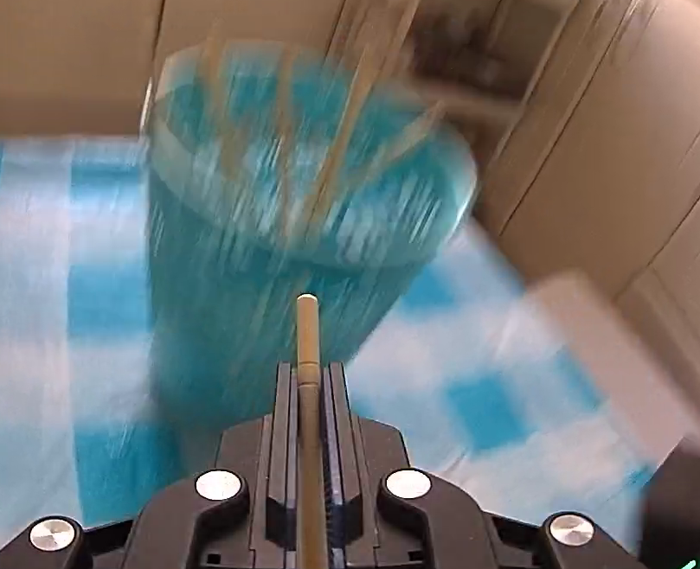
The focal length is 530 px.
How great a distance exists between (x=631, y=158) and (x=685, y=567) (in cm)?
87.2

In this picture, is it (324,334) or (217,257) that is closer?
(217,257)

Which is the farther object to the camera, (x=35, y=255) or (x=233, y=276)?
(x=35, y=255)

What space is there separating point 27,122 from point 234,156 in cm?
101.5

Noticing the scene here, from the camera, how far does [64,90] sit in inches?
36.95

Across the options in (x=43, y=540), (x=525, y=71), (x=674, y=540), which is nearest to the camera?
(x=43, y=540)

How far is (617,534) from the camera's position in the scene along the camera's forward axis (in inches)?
11.28

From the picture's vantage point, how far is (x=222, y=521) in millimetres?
73

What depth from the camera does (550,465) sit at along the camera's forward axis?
319mm

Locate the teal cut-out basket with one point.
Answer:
[305,237]

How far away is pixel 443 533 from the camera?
67mm

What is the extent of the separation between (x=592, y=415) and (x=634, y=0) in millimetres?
805

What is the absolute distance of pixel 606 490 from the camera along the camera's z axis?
0.311m

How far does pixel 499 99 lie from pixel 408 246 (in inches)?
36.58

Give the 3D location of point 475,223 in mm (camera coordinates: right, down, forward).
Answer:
(301, -142, 1243)

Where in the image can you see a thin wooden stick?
[308, 341]

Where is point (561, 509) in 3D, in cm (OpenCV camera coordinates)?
(13.5, 14.3, 29.6)

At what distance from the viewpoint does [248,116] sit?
23.5cm

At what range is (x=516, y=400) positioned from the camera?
0.351m
